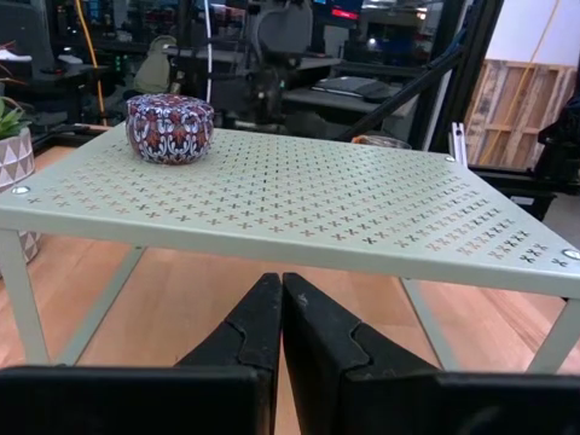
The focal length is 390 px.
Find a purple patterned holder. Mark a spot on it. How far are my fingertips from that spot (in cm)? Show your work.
Where the fingertips would meet: at (277, 289), depth ~ 11.0 cm
Purple patterned holder: at (169, 125), depth ~ 24.7 cm
Forward = object depth - fingertip depth = 24.7 - 11.0 = 13.7 cm
Right of the fingertips ~ -5.5 cm
Down from the fingertips ~ -8.0 cm
Straight-line distance = sqrt(forward**2 + right**2 + down**2) = sqrt(13.7**2 + (-5.5)**2 + (-8.0)**2) = 16.8 cm
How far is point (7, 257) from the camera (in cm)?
20.2
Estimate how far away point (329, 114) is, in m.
1.214
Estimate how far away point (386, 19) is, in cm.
270.5
